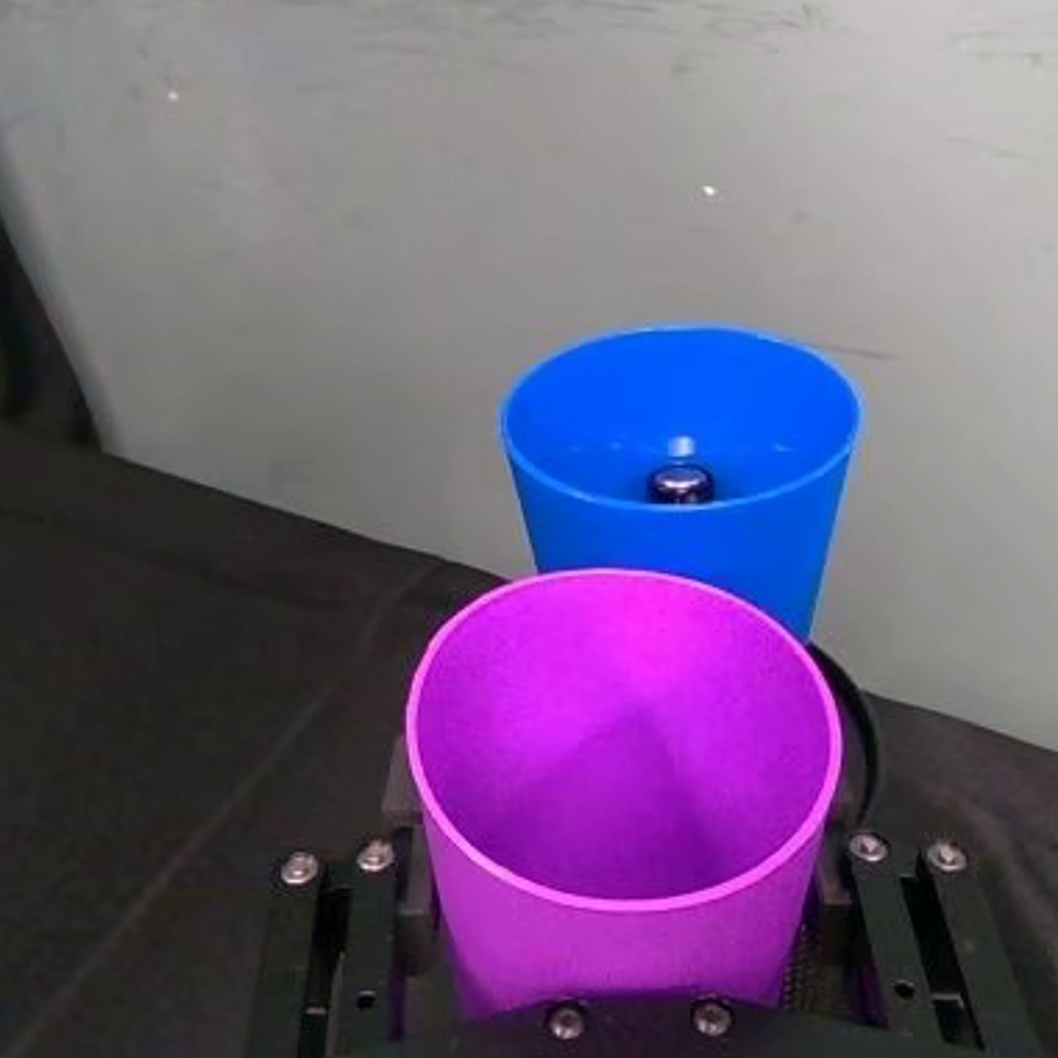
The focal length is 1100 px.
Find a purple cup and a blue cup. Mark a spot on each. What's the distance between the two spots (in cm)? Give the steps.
Purple cup: pixel (625, 736), depth ≈ 15.6 cm
Blue cup: pixel (747, 407), depth ≈ 22.1 cm
Gap across the image ≈ 5.6 cm
Depth gap = 22.1 − 15.6 = 6.5 cm
Distance = √(gap across the image² + depth gap²) = √(5.6² + 6.5²) = 8.6 cm
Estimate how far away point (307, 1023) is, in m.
0.12
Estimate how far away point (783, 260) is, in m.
0.63
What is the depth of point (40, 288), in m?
0.99
